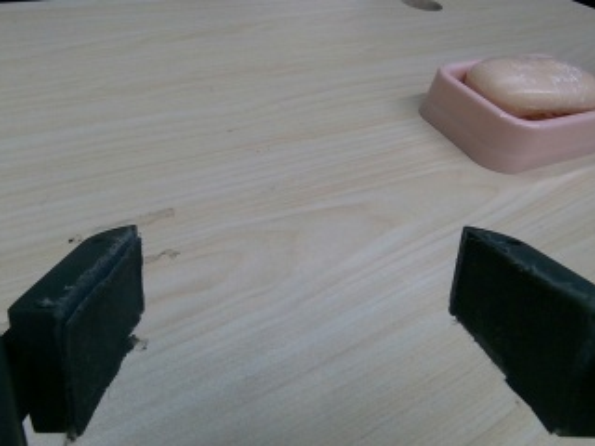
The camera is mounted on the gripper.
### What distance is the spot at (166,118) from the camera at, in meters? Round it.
0.26

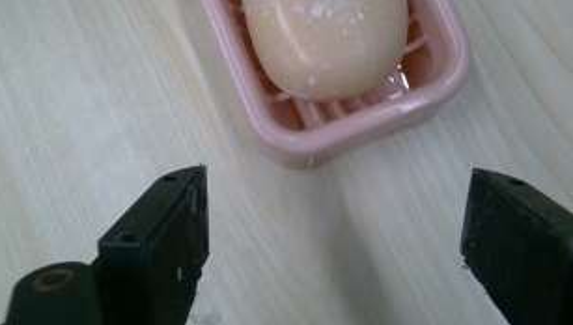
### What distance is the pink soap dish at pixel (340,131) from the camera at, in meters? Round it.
0.14

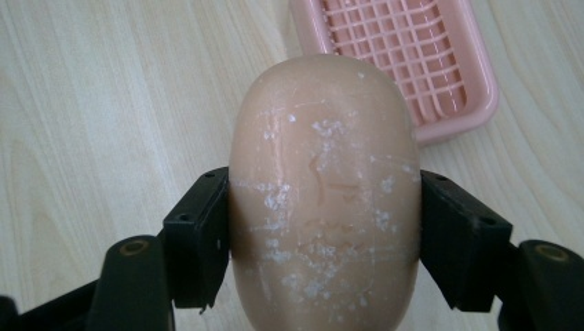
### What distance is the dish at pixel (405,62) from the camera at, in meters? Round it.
0.17

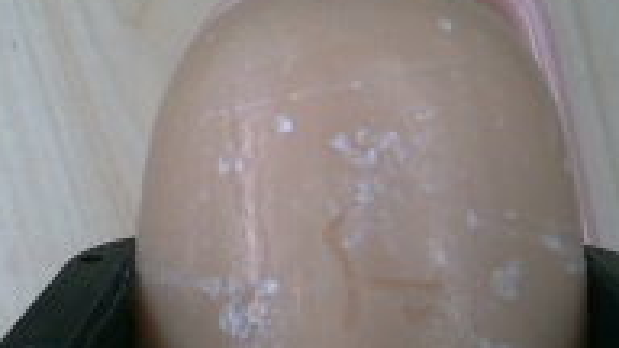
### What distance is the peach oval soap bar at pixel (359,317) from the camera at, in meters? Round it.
0.07

